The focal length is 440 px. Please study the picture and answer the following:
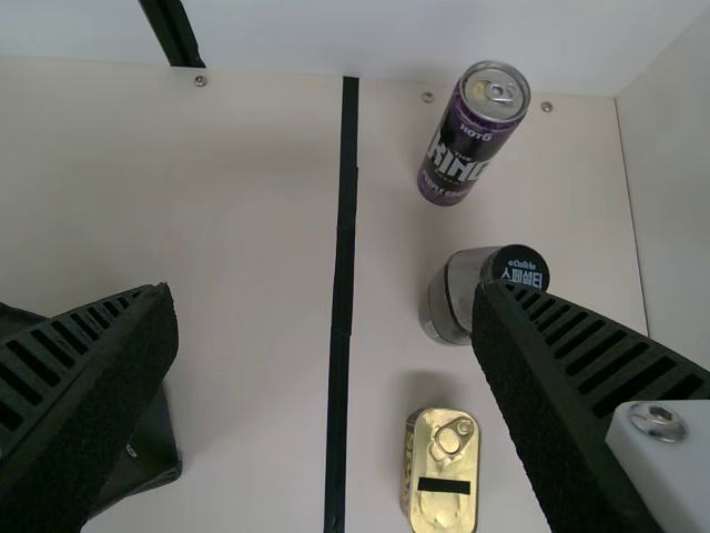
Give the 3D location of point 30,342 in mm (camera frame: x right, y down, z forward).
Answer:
(-58, 14, 76)

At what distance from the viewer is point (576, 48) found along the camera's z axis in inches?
17.52

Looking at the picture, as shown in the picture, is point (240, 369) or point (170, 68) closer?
point (240, 369)

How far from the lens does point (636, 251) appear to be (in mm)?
462

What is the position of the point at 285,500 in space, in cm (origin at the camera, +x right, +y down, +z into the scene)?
(-6.1, 20.3, 37.5)

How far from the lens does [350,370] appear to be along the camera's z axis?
40.8 centimetres

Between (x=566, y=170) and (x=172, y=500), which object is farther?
(x=566, y=170)

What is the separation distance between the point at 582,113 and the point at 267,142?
365 millimetres

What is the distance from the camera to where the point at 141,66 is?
48.4 centimetres

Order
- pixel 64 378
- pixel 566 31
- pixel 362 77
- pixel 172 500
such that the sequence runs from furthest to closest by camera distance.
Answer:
pixel 362 77, pixel 566 31, pixel 172 500, pixel 64 378

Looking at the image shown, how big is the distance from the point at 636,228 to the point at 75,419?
0.534 m

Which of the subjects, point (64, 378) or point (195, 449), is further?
point (195, 449)

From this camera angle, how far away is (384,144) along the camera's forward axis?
1.561ft

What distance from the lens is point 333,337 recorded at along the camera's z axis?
1.363ft

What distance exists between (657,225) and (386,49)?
1.089ft

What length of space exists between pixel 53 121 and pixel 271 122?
0.754 ft

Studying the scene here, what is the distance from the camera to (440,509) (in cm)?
34.0

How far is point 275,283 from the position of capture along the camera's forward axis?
1.398 feet

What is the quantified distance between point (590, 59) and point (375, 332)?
0.368m

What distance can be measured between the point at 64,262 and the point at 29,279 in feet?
0.113

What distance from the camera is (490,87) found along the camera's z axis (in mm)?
324

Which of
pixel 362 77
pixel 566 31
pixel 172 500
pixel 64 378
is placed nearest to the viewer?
pixel 64 378

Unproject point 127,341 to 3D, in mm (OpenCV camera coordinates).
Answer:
(-44, 14, 82)
